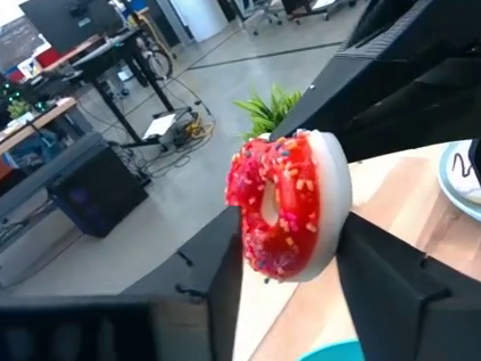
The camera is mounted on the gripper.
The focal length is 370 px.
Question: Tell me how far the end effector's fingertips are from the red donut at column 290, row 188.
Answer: approximately 2.1 cm

